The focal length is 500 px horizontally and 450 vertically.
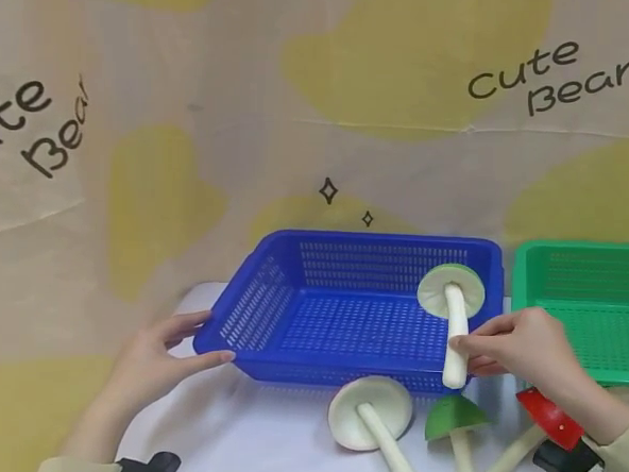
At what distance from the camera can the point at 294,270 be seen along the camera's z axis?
804mm

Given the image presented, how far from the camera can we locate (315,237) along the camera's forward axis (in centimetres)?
77.7

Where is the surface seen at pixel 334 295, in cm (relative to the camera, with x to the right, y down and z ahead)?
(2.9, 10.2, 79.9)

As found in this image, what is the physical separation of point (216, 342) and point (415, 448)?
27.1cm

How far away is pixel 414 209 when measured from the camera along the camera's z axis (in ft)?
2.36

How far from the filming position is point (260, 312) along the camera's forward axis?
28.69 inches

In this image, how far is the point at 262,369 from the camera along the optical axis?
0.69 m

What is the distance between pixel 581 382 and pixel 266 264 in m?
0.50

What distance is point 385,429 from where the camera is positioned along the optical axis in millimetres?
542

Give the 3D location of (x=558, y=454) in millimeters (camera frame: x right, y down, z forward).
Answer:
(198, 204, 370)

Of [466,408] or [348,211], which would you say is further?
[348,211]

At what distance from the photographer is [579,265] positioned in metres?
0.66

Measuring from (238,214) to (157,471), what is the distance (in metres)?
0.41

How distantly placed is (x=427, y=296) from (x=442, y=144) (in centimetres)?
24.1

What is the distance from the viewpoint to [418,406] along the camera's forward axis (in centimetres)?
57.6

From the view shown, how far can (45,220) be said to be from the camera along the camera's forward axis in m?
0.60

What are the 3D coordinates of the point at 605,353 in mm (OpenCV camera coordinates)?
(390, 175, 603)

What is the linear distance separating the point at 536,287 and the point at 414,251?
19.4 cm

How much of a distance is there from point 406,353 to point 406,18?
1.463 feet
